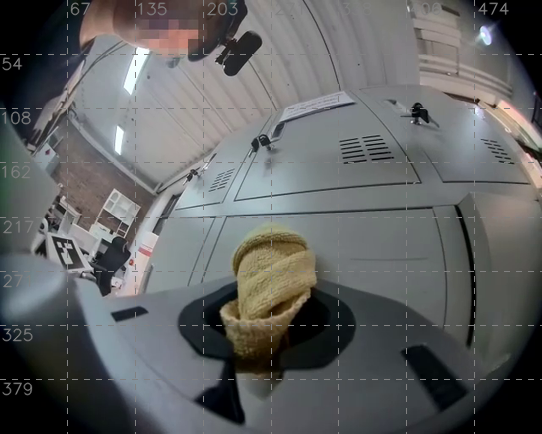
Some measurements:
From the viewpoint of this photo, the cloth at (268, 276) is 6.2 cm away.
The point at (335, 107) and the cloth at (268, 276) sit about 38.4 cm from each other.
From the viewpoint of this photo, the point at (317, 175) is 16.0 cm away.
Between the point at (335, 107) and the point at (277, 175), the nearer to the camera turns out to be the point at (277, 175).
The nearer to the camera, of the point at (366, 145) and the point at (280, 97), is the point at (366, 145).
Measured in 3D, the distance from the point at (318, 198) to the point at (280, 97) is 157.6 cm.
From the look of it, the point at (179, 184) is 260.0 cm from the camera.
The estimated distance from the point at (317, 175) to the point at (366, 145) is 9.1 cm.
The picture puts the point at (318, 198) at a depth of 14.1 cm.
